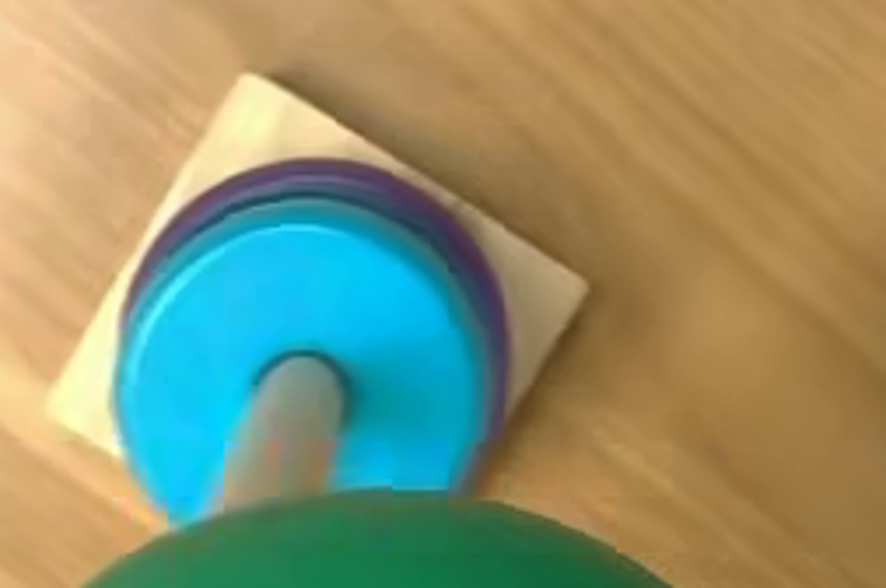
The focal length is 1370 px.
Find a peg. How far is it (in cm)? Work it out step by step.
Position in the image: (285, 428)
Endpoints: (244, 431), (338, 447)
Size in the image = sqrt((338 - 244)^2 + (447 - 431)^2) = 95 px
Physical size ≈ 1.3 cm
Depth = focal length * physical size / size in the image = 1370 * 1.3 / 95 = 18.7 cm
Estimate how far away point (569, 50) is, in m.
0.294
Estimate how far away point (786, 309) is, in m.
0.304
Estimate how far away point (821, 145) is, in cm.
29.8
